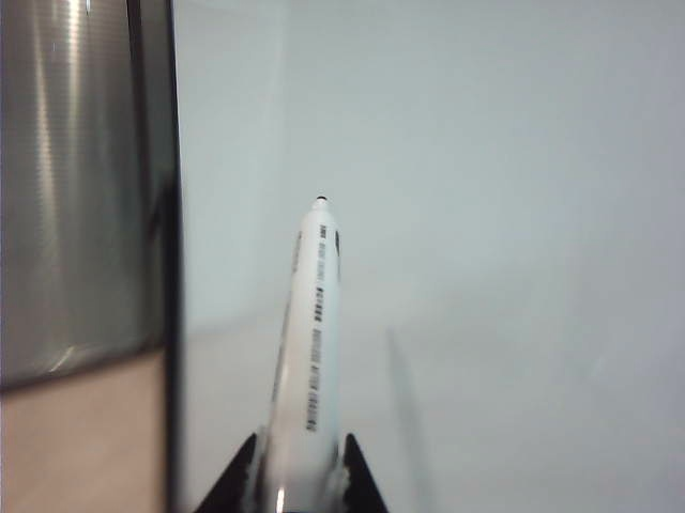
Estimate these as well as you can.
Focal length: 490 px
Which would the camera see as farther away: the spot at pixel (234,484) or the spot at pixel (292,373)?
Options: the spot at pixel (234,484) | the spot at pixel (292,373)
the spot at pixel (292,373)
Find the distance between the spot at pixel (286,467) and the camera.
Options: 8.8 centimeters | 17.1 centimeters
8.8 centimeters
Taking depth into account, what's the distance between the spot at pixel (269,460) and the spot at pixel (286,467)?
0.5 centimeters
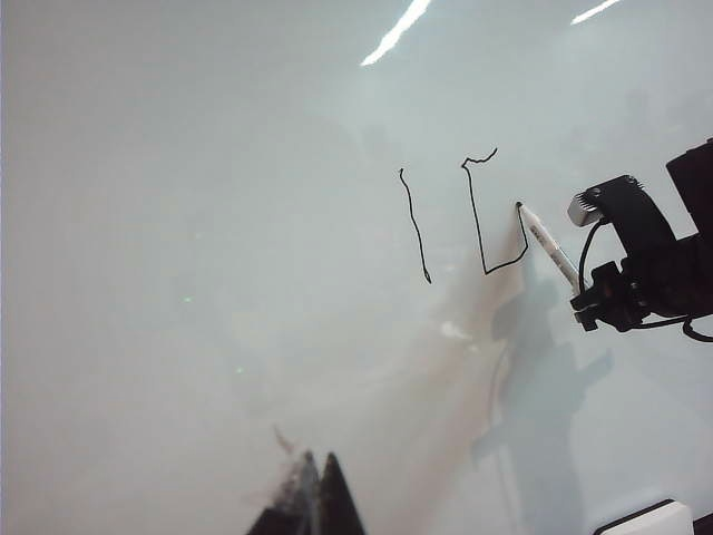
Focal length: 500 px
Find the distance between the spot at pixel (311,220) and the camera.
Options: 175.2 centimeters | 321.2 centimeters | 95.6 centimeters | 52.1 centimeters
52.1 centimeters
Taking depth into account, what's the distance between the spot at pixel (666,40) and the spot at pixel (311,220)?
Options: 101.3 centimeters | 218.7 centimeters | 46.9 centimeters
46.9 centimeters
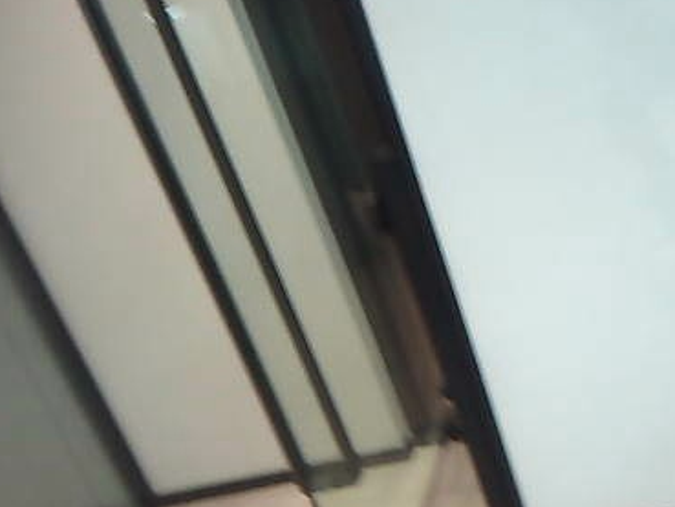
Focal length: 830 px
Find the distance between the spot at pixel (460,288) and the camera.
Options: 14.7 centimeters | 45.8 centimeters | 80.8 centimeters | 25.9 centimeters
80.8 centimeters
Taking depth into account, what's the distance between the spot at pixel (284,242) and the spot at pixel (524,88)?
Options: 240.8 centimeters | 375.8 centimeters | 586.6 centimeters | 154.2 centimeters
154.2 centimeters
